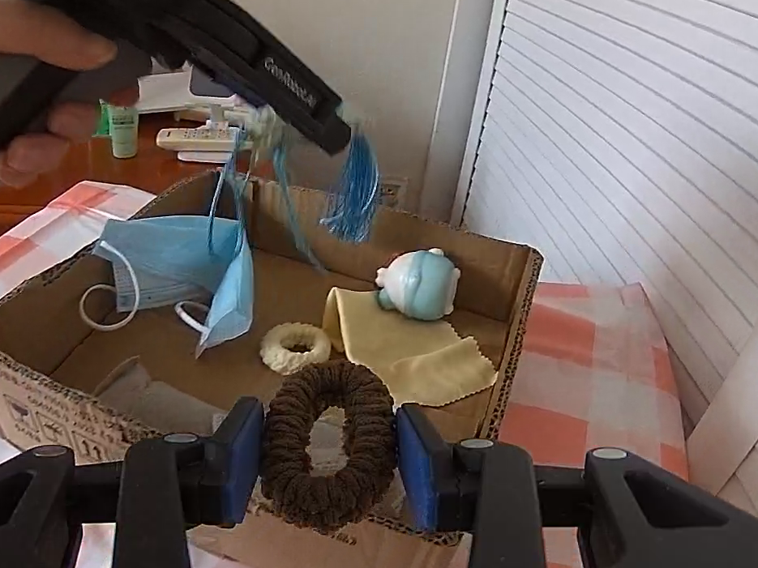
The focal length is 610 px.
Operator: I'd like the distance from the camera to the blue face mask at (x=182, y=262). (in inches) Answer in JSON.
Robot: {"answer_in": 14.7}
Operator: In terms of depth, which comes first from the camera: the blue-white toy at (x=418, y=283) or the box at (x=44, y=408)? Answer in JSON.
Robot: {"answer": "box"}
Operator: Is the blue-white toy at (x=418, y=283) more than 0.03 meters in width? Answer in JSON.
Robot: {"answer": true}
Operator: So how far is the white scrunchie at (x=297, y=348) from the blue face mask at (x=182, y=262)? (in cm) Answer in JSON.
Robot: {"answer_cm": 9.0}
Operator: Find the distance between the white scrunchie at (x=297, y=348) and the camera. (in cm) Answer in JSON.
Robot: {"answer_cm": 37.1}
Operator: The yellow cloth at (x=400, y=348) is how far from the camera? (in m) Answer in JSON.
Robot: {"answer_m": 0.379}
